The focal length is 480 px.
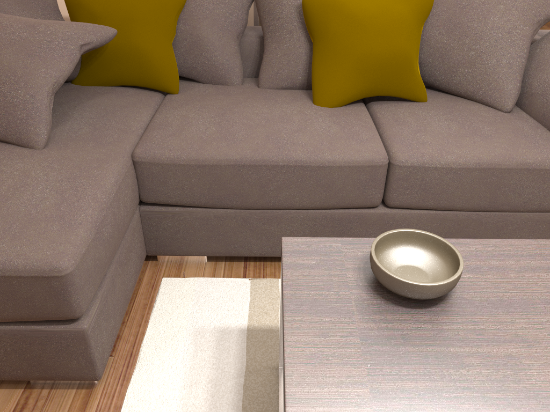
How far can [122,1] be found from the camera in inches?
90.3

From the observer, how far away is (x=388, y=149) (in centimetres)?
190

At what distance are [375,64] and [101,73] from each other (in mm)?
1309

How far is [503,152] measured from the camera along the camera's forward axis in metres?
1.84

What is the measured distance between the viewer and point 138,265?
6.39 ft

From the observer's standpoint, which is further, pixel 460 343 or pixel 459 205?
pixel 459 205

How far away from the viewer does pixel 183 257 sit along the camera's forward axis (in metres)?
2.11

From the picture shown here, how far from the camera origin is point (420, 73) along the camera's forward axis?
93.2 inches

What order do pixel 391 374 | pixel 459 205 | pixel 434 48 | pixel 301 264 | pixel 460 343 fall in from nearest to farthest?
pixel 391 374, pixel 460 343, pixel 301 264, pixel 459 205, pixel 434 48

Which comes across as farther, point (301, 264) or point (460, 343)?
point (301, 264)

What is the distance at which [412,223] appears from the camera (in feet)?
6.49

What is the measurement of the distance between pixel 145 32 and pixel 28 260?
1.40 meters

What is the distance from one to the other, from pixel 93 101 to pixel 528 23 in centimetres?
196

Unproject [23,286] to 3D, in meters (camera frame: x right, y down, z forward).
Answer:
(-0.69, 0.22, 1.30)

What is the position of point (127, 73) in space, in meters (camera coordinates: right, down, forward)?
(-0.72, -0.65, 2.31)

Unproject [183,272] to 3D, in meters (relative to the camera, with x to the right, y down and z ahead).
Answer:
(-0.39, 0.29, 2.06)

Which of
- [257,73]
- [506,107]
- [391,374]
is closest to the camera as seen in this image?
[391,374]

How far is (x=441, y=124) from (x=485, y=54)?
0.40 m

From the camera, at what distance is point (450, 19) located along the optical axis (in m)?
2.20

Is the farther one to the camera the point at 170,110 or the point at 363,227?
the point at 170,110

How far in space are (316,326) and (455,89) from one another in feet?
5.38

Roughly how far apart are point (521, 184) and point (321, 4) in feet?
3.77

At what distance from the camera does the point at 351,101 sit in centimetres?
220
